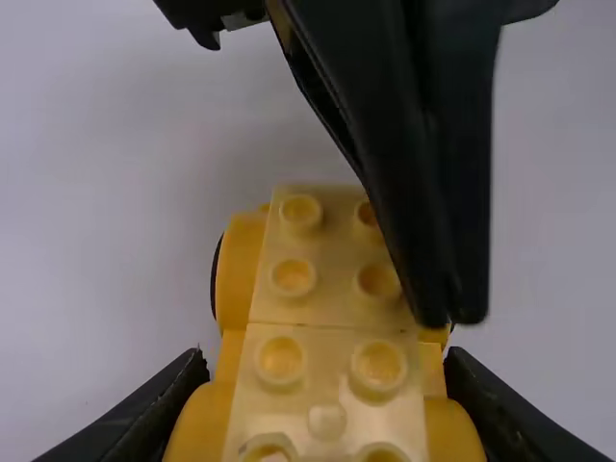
d(the yellow block assembly located at column 327, row 404, the point at column 279, row 161) (cm) ... 11.0
the yellow block assembly located at column 327, row 404 observed depth (cm) ... 6.2
the point at column 256, row 72 rearward offset from the point at column 19, row 414 (cm) ... 9.7
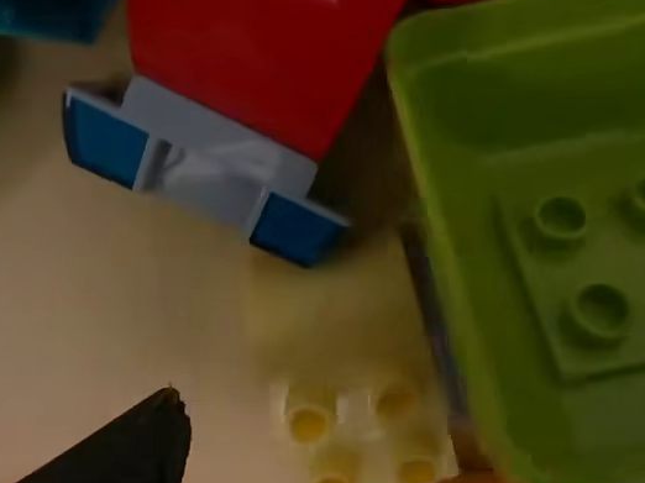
d(the green block located at column 597, row 239, the point at column 265, row 308) (cm) ... 6.1
the green block located at column 597, row 239 observed depth (cm) ... 7.7
